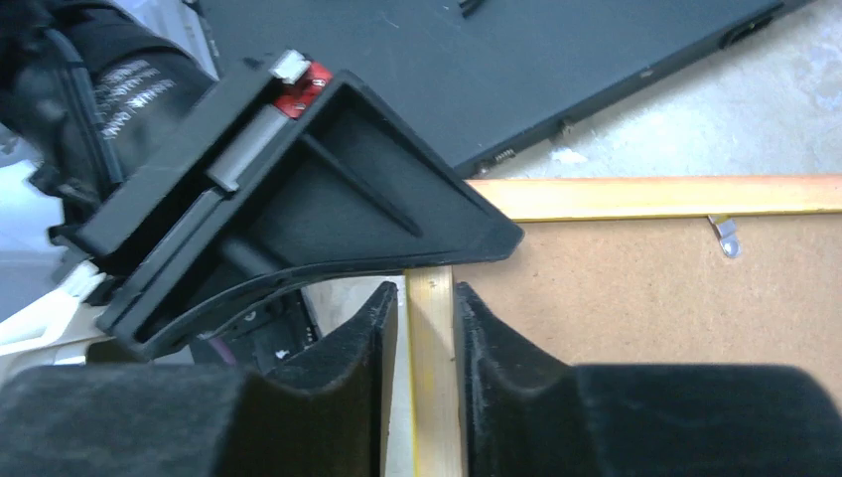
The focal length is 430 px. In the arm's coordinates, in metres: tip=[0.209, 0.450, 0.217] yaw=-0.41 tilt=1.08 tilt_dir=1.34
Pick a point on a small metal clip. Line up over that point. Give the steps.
Small metal clip: at (723, 224)
Spot straight below the gripper: (425, 289)
Offset right in the picture ~ 0.109 m
Offset up in the picture ~ 0.027 m
Picture right, in the arm's axes = (cos(yaw), sin(yaw)) = (cos(-0.41), sin(-0.41)) = (0.917, -0.399)
Picture up, in the arm's axes = (-sin(yaw), cos(yaw)) = (0.399, 0.917)
Move = offset right * picture right + offset up * picture up = 0.109 * (0.917, -0.399) + 0.027 * (0.399, 0.917) = (0.111, -0.019) m
New position = tip + move = (0.209, 0.450) + (0.111, -0.019) = (0.320, 0.431) m
Length of the move = sqrt(0.111**2 + (-0.019)**2) = 0.113 m
Lined up before moving (within 0.02 m)? 0.113 >= 0.02, so no
